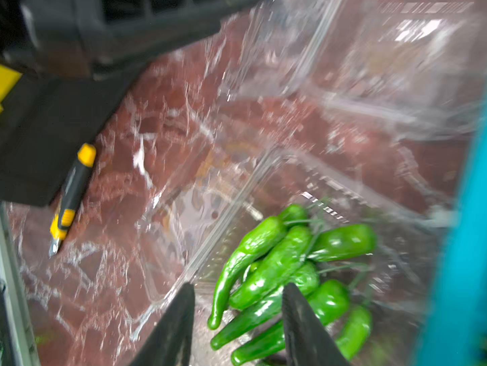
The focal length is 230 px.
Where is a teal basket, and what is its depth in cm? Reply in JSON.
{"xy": [472, 280], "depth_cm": 8.5}
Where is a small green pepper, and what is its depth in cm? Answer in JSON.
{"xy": [286, 258], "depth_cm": 17.9}
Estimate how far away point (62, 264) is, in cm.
32.2
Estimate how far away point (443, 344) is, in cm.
8.2
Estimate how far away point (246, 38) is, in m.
0.337
